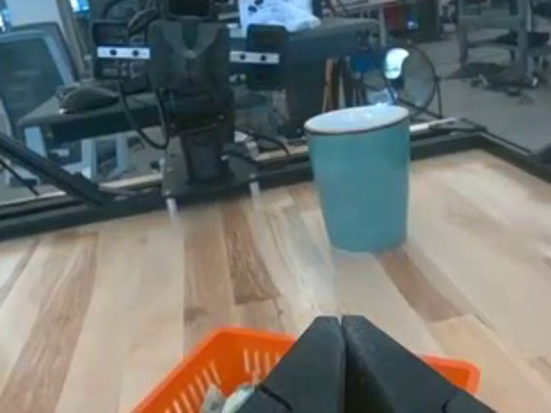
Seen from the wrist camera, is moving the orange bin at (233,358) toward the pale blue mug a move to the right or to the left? right
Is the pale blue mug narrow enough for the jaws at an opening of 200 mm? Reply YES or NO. YES
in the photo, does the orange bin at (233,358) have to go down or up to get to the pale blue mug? up
